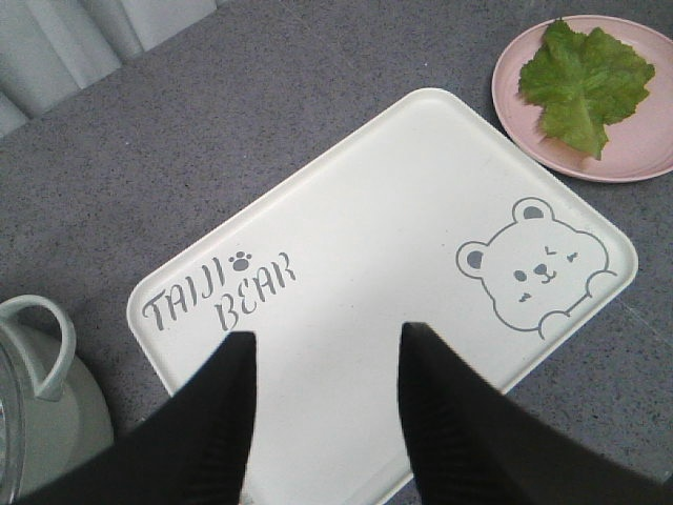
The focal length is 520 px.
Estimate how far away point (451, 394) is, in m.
0.086
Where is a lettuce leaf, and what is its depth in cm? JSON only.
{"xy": [587, 79], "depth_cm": 50.2}
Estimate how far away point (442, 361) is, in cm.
9.7
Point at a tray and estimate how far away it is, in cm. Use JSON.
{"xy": [424, 220], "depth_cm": 47.4}
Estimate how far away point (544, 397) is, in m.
0.402
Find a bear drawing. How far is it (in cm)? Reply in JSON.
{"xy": [541, 265], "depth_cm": 44.5}
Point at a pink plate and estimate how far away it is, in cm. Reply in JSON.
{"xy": [638, 147], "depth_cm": 48.8}
